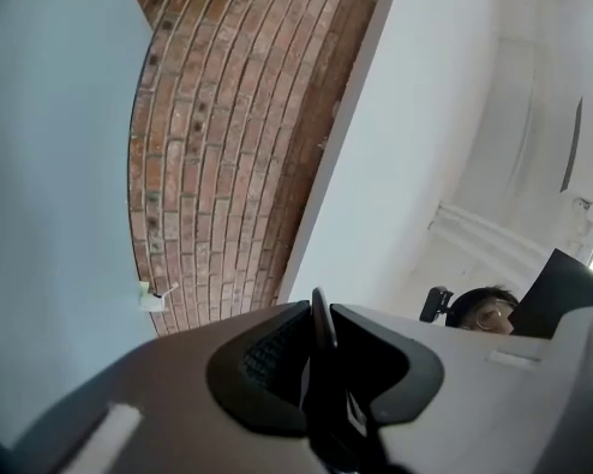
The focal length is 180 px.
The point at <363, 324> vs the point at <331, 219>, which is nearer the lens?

point at <363, 324>

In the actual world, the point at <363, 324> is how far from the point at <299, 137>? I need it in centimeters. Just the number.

70.0

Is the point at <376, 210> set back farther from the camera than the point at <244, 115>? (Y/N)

Y

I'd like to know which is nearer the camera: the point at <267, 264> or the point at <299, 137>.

point at <299, 137>

